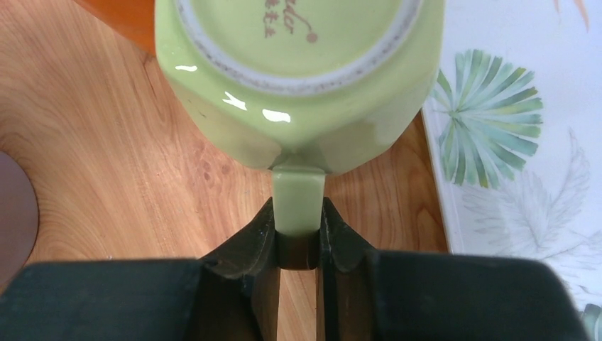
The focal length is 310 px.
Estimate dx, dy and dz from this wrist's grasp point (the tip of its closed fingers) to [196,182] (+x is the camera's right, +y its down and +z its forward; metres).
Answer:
(-0.051, -0.010, 0.022)

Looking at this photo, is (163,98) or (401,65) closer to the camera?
(401,65)

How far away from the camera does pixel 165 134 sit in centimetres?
17.2

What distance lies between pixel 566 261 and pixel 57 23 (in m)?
0.306

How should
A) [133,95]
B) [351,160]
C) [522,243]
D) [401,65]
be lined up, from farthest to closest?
[133,95]
[522,243]
[351,160]
[401,65]

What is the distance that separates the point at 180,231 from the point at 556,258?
0.198 m

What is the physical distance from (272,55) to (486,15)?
0.489ft

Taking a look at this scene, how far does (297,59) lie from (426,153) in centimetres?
12.1

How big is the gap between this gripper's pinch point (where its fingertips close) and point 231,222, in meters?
0.039

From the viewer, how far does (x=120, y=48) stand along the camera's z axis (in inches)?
6.87

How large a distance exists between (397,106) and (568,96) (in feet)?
0.465

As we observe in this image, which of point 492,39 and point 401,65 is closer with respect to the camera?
point 401,65

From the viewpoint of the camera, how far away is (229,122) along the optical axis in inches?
2.88

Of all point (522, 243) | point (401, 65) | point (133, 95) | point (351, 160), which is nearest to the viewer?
point (401, 65)

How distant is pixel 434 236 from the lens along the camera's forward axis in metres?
0.163

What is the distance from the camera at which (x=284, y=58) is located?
66mm

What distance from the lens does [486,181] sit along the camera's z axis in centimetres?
15.6

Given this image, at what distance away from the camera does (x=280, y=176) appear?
0.089m

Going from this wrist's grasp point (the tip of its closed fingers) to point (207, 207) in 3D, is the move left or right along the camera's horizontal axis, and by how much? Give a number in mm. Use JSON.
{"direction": "left", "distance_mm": 45}

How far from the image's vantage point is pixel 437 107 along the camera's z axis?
0.519 ft

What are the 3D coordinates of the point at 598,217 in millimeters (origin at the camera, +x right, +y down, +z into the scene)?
(150, 24, 151)

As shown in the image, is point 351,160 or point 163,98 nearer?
point 351,160

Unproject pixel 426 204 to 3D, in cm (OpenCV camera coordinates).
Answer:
(6.9, 1.9, 16.3)

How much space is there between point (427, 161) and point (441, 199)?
0.021 meters

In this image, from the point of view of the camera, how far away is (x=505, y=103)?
6.12 inches

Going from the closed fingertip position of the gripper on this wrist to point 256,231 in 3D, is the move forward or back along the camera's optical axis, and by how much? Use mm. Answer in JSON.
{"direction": "back", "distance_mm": 50}

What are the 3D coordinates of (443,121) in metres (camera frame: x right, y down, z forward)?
(0.076, -0.024, 0.158)
